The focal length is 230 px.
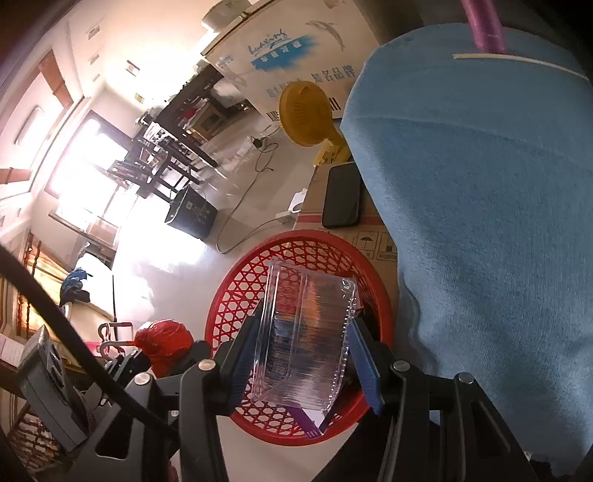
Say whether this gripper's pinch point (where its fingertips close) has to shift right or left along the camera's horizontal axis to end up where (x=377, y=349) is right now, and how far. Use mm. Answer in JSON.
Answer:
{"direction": "right", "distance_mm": 32}

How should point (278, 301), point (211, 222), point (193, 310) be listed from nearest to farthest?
point (278, 301)
point (193, 310)
point (211, 222)

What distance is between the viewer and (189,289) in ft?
4.38

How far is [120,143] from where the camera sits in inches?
118.87

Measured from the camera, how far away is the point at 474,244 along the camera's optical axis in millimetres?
97

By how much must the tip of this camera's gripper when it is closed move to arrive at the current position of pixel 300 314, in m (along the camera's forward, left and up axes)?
(0.002, 0.001, 0.005)

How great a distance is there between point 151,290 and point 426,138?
2207mm

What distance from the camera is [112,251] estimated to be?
10.769 ft

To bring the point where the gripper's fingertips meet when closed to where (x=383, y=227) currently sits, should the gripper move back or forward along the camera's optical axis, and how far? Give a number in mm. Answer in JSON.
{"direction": "forward", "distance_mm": 194}

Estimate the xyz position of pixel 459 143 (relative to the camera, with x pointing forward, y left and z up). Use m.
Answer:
(0.119, -0.116, 0.086)

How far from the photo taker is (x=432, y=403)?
6.1 centimetres

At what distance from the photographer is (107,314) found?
2.25m

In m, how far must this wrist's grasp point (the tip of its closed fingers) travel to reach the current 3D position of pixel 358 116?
0.19

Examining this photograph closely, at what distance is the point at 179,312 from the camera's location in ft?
4.35

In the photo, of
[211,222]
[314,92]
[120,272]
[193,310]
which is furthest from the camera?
[120,272]

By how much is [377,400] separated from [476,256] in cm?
8.8

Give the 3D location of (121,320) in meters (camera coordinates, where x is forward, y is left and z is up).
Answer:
(2.137, 2.232, -0.741)

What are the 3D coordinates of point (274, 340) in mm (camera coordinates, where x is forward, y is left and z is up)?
(128, 15, -47)

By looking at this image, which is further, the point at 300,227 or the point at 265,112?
the point at 265,112

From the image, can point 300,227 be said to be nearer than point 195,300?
Yes

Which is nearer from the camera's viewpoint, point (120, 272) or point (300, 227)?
point (300, 227)

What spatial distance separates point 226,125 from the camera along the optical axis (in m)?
2.34

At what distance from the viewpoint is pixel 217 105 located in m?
2.29

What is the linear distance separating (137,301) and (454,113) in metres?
2.60

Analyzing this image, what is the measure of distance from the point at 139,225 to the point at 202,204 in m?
2.48

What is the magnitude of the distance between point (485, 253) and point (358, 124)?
15.6 cm

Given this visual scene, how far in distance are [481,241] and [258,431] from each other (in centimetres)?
25.1
